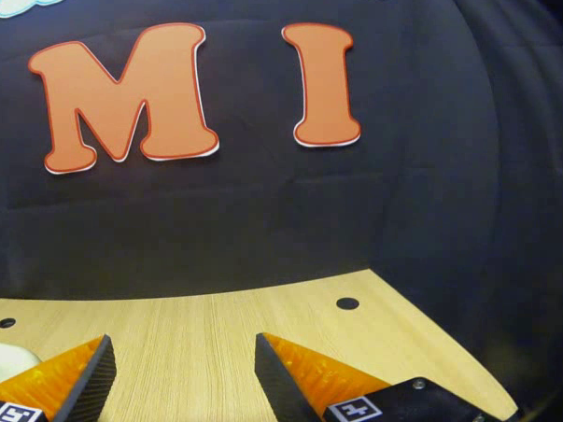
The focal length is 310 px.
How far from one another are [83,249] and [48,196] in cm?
16.6

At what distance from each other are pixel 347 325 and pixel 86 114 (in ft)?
2.323

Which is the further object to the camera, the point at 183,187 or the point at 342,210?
the point at 342,210

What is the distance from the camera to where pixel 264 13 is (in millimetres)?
503

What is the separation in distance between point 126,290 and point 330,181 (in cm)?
57.0

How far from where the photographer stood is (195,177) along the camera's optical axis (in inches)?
23.03

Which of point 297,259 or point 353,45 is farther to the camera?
point 297,259

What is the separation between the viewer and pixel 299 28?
53.5 centimetres

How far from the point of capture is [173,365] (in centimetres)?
44.7

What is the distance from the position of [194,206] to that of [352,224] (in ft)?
1.268

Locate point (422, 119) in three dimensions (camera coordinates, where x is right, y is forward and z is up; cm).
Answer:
(39.3, 69.8, 25.8)

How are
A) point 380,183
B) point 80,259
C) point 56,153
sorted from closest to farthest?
point 56,153, point 80,259, point 380,183

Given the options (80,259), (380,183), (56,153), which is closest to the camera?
(56,153)

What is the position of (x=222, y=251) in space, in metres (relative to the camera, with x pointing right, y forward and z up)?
(-0.131, 0.669, -0.105)

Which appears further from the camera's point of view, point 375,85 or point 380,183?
point 380,183

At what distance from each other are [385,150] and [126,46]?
0.619 m

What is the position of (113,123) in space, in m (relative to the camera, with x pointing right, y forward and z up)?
(-0.308, 0.487, 0.196)

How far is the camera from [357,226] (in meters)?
0.747

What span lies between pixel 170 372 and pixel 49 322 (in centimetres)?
36.6

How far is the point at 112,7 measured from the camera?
1.315 ft

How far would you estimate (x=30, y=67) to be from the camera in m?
0.382

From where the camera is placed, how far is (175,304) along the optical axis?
654 mm

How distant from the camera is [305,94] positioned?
59.1 centimetres
